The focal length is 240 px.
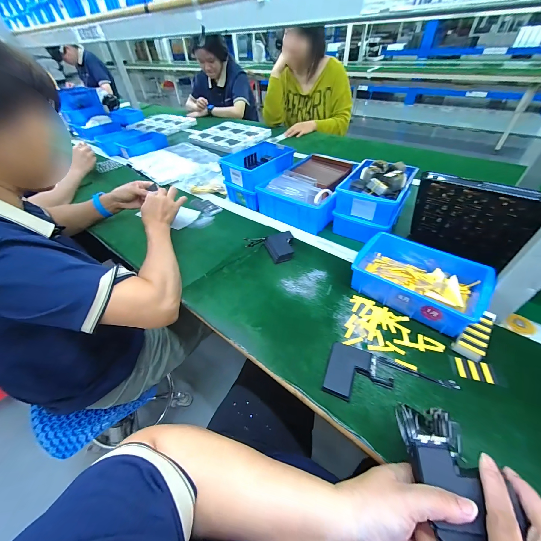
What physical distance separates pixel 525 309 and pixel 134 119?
2062 millimetres

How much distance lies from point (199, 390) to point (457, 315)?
1042 mm

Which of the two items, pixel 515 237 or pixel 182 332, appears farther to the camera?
pixel 182 332

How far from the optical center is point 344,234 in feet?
1.96

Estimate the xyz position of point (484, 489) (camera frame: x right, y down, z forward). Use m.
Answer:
(0.184, 0.188, 0.205)

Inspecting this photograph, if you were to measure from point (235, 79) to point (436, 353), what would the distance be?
6.132 ft

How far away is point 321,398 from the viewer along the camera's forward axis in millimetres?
335

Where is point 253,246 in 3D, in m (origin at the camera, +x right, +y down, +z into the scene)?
(-0.041, -0.058, 0.574)

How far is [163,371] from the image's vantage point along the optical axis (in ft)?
2.30

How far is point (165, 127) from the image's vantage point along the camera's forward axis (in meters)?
1.40

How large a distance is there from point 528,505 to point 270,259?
1.532ft

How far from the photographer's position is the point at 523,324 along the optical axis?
39.7cm

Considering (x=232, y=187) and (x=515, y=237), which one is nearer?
(x=515, y=237)

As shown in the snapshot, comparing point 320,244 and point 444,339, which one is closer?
point 444,339

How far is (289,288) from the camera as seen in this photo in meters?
0.49

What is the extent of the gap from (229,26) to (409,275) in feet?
1.92

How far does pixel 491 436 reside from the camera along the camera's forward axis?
0.30m

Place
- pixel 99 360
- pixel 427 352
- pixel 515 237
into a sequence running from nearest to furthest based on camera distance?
pixel 427 352, pixel 515 237, pixel 99 360

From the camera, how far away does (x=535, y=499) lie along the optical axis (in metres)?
0.20

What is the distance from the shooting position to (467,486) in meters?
0.21

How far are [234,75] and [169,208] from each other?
1463mm

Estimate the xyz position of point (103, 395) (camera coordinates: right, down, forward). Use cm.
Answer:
(-41.4, 31.0, 59.2)

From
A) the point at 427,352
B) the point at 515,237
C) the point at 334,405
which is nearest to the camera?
the point at 334,405
